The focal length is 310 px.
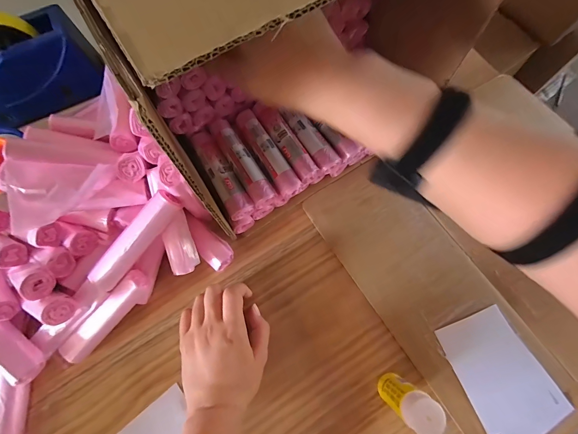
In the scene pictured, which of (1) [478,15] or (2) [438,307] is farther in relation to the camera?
(2) [438,307]

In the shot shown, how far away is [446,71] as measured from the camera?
339mm

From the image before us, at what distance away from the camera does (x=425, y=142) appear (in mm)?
194

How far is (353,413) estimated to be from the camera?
341 millimetres

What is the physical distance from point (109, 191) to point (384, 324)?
34.1 cm

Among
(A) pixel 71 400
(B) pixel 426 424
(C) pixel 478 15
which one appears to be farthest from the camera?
(A) pixel 71 400

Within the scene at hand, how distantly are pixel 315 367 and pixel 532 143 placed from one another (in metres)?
0.30

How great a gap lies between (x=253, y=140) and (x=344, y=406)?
0.32 m

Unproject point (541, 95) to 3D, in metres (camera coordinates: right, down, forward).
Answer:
(0.865, -0.415, 1.049)

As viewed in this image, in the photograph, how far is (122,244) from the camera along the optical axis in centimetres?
30.8

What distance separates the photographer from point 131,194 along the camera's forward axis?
336 millimetres

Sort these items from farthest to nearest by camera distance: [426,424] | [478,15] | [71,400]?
[71,400]
[478,15]
[426,424]

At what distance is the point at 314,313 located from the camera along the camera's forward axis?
0.36 metres

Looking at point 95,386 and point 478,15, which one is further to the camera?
point 95,386

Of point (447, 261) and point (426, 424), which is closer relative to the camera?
point (426, 424)

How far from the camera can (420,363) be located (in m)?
0.34

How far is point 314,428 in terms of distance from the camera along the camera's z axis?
1.109ft

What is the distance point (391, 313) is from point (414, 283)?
4.4 cm

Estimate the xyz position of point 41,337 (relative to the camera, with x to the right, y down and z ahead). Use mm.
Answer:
(-264, 129, 327)

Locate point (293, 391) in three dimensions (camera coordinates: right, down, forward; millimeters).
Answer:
(5, 196, 344)

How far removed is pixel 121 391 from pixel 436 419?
331 millimetres

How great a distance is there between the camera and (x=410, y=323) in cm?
34.9

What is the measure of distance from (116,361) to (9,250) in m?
0.17
